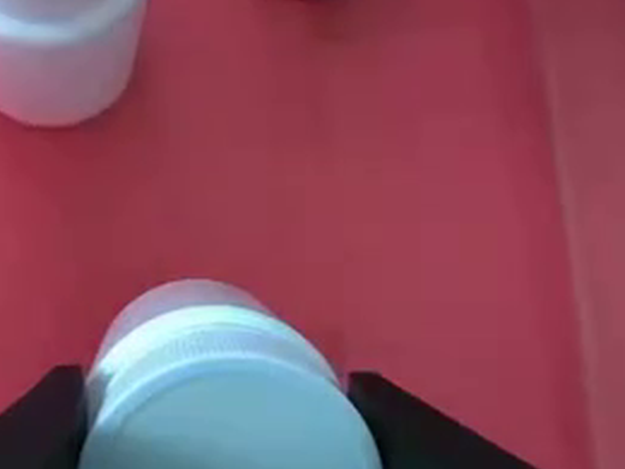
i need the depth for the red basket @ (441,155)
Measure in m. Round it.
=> about 0.21 m
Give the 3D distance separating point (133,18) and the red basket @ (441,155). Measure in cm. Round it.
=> about 10 cm
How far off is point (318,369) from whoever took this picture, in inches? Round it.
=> about 4 in
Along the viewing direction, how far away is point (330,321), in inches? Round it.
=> about 8 in
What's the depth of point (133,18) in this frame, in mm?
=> about 147 mm
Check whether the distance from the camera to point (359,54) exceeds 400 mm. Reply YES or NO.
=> NO
